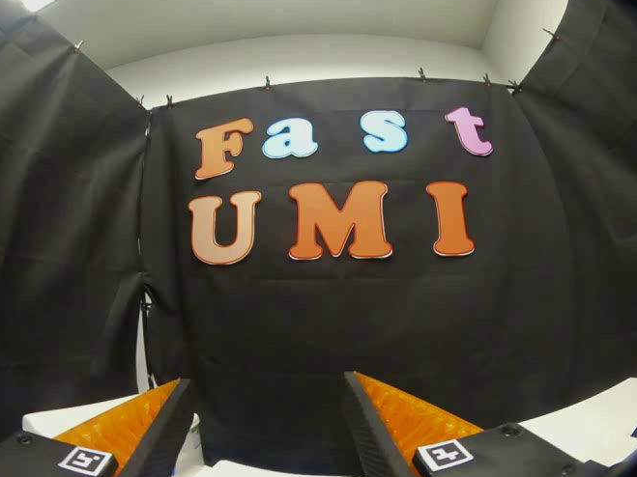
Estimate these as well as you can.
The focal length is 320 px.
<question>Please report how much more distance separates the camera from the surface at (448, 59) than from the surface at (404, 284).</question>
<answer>Along the optical axis, the surface at (448, 59) is offset behind the surface at (404, 284) by 36.9 inches.</answer>
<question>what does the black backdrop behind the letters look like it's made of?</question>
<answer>it looks like it's made of black cloth.</answer>
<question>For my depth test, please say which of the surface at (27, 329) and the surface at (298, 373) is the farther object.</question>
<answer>In this photo, of the surface at (27, 329) and the surface at (298, 373), the more distant one is the surface at (298, 373).</answer>
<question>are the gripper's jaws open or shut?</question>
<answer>open</answer>
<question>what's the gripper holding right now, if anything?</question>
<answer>it doesn't seem to be holding anything, there's just empty space between its fingers.</answer>
